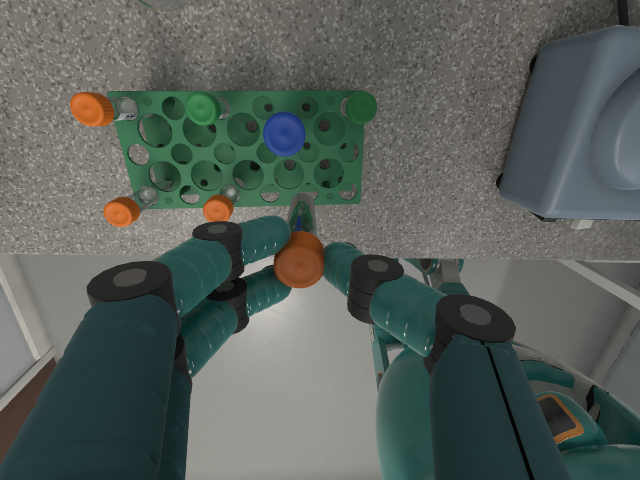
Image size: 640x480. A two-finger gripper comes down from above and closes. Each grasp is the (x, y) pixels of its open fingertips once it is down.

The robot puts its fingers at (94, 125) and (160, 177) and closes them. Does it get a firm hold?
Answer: No

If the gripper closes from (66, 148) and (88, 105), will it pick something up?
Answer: No

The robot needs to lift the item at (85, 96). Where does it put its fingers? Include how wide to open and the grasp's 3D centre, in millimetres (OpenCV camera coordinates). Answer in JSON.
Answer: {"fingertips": [[104, 75], [122, 139]], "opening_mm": 43, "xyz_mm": [-152, -97, 223]}

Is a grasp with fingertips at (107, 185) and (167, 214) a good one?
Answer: Yes

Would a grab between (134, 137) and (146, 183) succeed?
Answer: No

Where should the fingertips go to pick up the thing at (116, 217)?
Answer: [[118, 179], [155, 222]]

